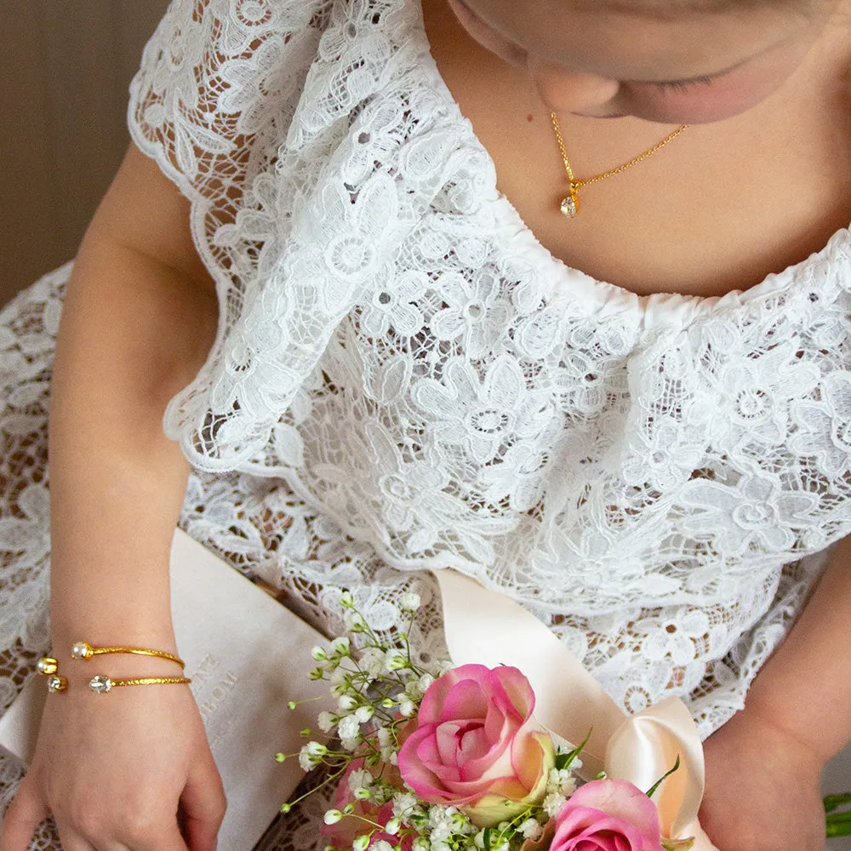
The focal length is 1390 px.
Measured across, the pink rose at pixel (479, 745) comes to 53 millimetres.
